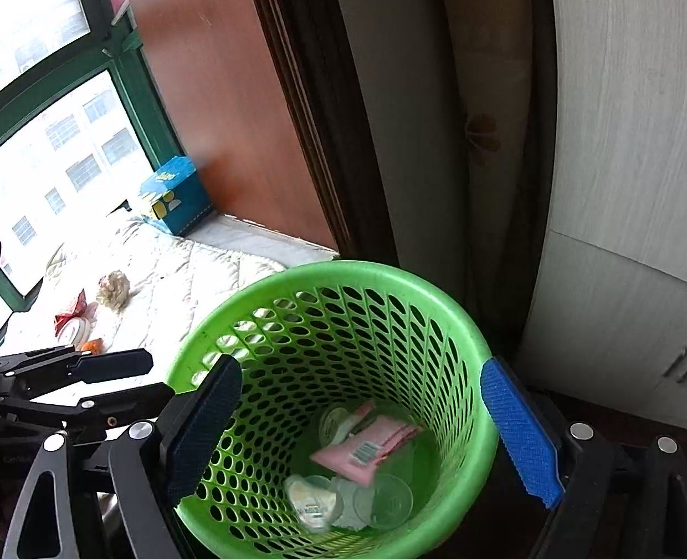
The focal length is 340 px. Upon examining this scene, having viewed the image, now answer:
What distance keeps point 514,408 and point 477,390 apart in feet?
0.431

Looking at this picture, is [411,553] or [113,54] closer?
[411,553]

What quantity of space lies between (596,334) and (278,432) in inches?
22.15

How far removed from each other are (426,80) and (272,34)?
284mm

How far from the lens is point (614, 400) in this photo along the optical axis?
0.566m

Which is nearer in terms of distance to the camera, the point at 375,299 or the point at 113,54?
the point at 375,299

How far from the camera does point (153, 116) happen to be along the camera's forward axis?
764 mm

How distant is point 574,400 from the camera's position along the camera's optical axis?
675mm

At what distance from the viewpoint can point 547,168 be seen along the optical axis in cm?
45.7

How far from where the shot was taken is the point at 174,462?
6.8cm

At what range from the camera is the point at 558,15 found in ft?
0.748

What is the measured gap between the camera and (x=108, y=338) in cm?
42.1

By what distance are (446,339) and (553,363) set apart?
0.553m

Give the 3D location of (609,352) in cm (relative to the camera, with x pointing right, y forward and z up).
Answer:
(50.6, 49.8, -14.6)

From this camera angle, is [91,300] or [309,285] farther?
[91,300]

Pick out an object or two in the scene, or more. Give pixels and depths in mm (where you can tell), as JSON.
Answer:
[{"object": "green-framed bay window", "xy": [131, 91]}, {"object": "pale wardrobe", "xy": [651, 330], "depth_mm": 399}, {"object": "curtain", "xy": [474, 91], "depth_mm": 448}]

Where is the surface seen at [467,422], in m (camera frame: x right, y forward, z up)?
(0.090, 0.225, -0.106)

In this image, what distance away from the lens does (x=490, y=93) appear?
1.424ft
